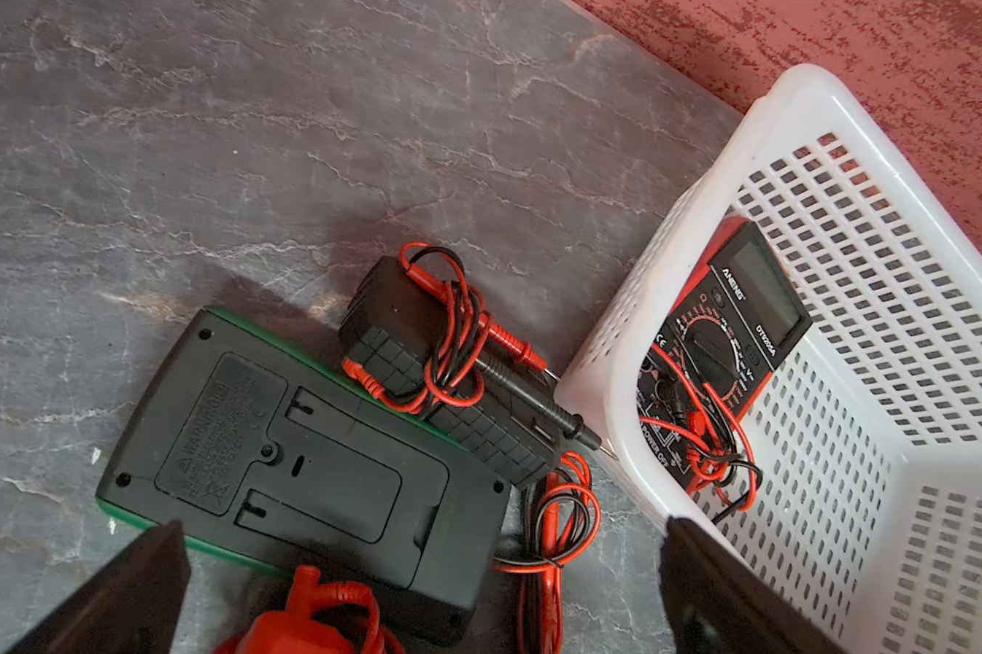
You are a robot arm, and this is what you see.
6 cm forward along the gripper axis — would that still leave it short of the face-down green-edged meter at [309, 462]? yes
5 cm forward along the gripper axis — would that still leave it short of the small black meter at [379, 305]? yes
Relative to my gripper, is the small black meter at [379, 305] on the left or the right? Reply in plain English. Compared with the jaws, the small black meter at [379, 305] is off to the left.
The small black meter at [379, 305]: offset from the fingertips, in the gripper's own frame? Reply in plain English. Using the gripper's own axes, the move from the fingertips to the small black meter at [379, 305] is 1.8 cm to the left, 2.2 cm down and 12.0 cm forward.
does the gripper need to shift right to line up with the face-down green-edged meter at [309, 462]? no
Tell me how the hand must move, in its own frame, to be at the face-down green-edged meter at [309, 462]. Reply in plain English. In the gripper frame, the offset from the fingertips to the face-down green-edged meter at [309, 462] is 4.8 cm to the left, 7.9 cm down and 9.3 cm forward.
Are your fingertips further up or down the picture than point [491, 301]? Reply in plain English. In the picture, the fingertips appear further down.
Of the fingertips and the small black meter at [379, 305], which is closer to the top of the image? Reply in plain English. The small black meter at [379, 305] is nearer the top of the image than the fingertips.
